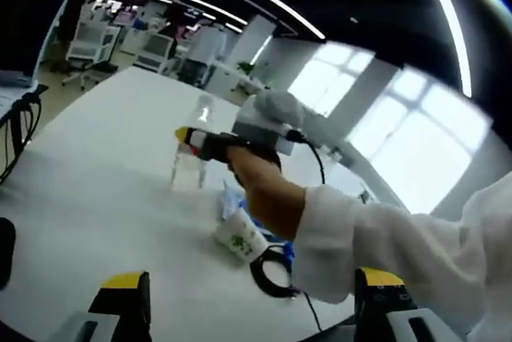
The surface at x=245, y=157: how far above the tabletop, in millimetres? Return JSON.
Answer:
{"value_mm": 175}
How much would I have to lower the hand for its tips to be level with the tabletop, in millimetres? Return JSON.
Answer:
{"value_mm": 167}
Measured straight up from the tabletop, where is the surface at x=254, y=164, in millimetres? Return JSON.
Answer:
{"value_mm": 178}
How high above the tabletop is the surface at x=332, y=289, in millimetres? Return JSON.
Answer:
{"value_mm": 166}
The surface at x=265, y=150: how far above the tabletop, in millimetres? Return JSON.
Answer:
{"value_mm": 190}
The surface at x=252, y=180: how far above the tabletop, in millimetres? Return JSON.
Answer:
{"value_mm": 168}
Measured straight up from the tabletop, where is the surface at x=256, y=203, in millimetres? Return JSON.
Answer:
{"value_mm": 156}
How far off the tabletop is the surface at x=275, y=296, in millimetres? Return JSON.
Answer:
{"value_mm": 0}
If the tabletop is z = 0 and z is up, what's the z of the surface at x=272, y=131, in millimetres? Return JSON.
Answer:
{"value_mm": 214}
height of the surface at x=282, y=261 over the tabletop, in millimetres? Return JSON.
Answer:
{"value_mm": 0}
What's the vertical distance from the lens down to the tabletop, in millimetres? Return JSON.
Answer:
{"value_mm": 269}
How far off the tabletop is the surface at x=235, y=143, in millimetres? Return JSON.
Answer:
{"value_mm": 176}
